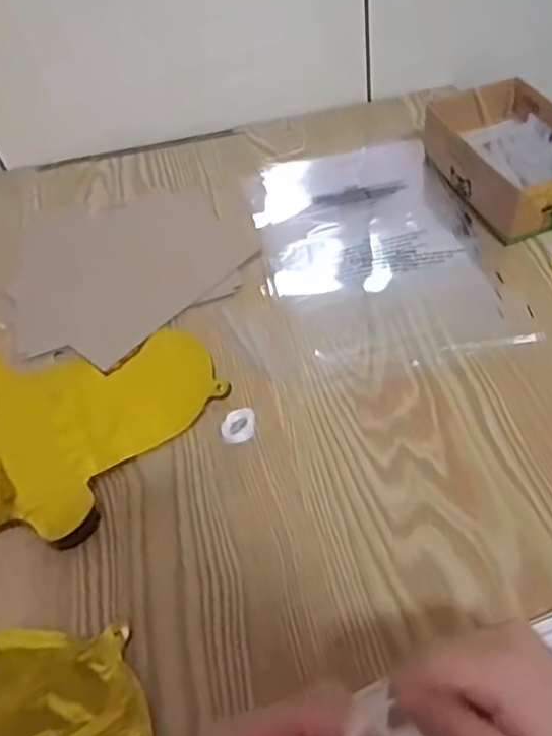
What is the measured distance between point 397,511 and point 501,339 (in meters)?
0.182

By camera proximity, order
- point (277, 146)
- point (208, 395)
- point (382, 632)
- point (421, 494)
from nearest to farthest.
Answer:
point (382, 632)
point (421, 494)
point (208, 395)
point (277, 146)

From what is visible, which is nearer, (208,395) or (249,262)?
(208,395)

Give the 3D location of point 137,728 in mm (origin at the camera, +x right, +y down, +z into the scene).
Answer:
(-73, 197, 395)

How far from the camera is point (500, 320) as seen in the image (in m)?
0.526

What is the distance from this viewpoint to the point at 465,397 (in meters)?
0.484

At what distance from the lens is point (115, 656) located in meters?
0.417

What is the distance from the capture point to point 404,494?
0.447 meters

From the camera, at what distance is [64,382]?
548 millimetres

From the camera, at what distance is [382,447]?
0.470m

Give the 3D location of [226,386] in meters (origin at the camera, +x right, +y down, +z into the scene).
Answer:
(-0.037, 0.011, 0.509)

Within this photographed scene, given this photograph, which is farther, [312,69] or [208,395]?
[312,69]

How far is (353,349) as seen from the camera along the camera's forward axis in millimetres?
527

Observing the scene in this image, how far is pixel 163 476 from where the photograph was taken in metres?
0.485

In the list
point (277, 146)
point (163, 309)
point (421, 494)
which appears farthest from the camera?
point (277, 146)

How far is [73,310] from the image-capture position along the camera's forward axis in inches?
23.52

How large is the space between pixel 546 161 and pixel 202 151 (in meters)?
0.409

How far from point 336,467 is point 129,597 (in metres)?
0.159

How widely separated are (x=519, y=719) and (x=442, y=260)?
398 millimetres

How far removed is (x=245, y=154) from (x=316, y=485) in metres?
0.438

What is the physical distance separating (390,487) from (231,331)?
19.8 cm

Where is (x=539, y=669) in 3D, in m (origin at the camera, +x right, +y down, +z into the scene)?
(0.125, 0.139, 0.295)
